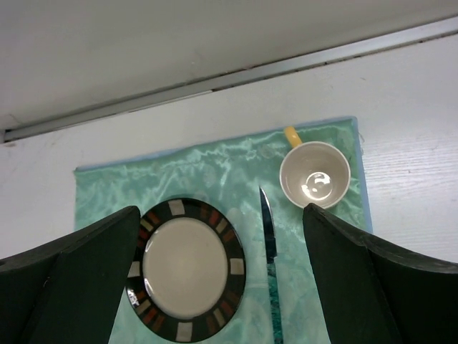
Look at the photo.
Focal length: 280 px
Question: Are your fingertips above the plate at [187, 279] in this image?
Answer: Yes.

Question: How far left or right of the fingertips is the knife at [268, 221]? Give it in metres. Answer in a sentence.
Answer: Lining my fingers up with the knife at [268, 221] takes a sideways move of 0.064 metres right.

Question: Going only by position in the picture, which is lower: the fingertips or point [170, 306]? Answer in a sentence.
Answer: In the picture, point [170, 306] appears lower than the fingertips.

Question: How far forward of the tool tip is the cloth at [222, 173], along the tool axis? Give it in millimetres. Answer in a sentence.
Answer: Looking down the gripper's axis, the fingertips are behind the cloth at [222, 173] by 220 millimetres.

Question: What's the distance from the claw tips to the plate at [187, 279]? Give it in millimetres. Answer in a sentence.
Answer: The gap from the gripper tips to the plate at [187, 279] is around 351 millimetres.

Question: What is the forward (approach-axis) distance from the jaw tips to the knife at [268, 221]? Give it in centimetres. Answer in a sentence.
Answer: Counting only the direction the gripper points, the knife at [268, 221] is ahead of the jaw tips by 14.1 centimetres.

